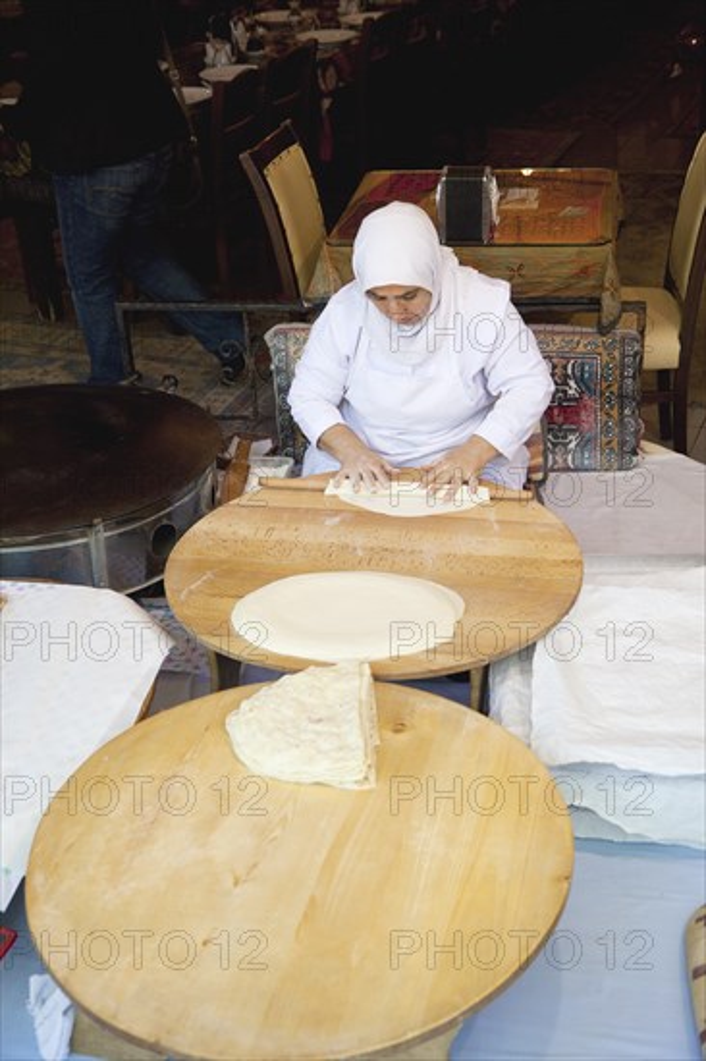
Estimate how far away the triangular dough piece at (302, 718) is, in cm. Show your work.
Opposite edges: (225, 726), (377, 726)
True span ~ 21.5 cm
Apparent span = 377 - 225 = 152 px
Focal length ~ 1170 px
Distance = focal length * true span / apparent span = 1170 * 21.5 / 152 = 165.5 cm
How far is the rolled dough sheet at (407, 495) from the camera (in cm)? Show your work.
Opposite edges: (324, 495), (488, 502)
True span ~ 32.1 cm
Apparent span = sqrt((488 - 324)**2 + (502 - 495)**2) = 164 px
Distance = focal length * true span / apparent span = 1170 * 32.1 / 164 = 229.0 cm
